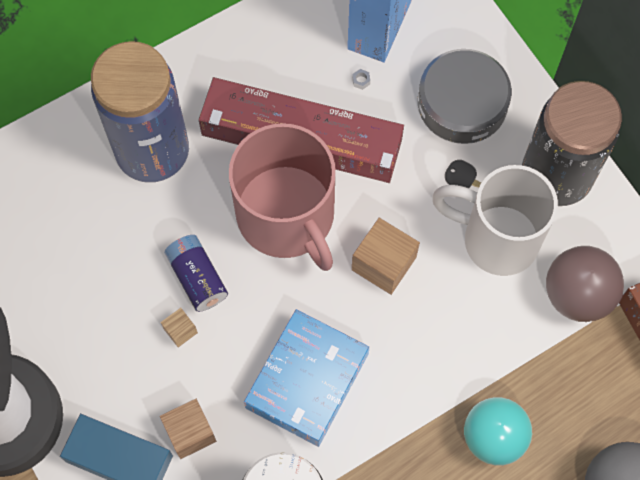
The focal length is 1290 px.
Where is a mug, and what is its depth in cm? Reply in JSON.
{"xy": [284, 189], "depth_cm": 118.0}
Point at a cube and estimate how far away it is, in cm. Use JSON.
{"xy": [385, 256], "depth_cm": 111.7}
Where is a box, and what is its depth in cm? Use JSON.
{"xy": [337, 126], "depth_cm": 116.6}
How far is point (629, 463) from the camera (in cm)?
103.1
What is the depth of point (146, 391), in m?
1.120
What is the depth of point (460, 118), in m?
1.170
